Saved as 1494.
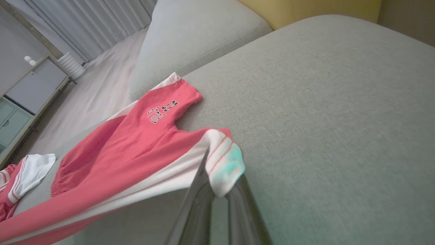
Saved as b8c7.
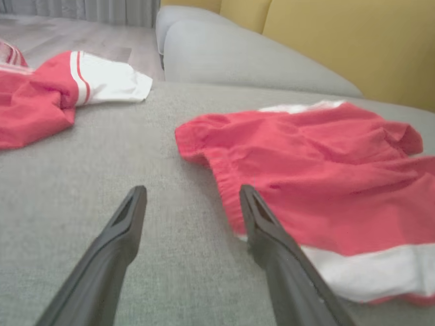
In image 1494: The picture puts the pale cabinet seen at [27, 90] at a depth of 1.92 meters.
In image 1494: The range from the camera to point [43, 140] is 1.74 meters.
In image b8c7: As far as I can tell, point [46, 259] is 0.13 meters from the camera.
